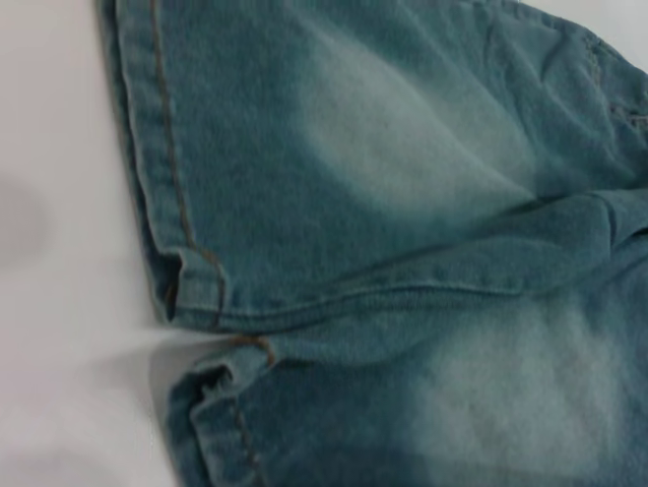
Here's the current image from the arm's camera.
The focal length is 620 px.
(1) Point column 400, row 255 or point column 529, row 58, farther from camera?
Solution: The more distant is point column 529, row 58.
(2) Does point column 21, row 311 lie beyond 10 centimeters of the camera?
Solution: yes
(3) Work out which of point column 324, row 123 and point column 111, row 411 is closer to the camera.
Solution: It's point column 111, row 411.
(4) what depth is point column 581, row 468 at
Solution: It's roughly 28.5 centimeters from the lens.
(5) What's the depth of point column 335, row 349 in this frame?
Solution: 19.5 centimeters or so.
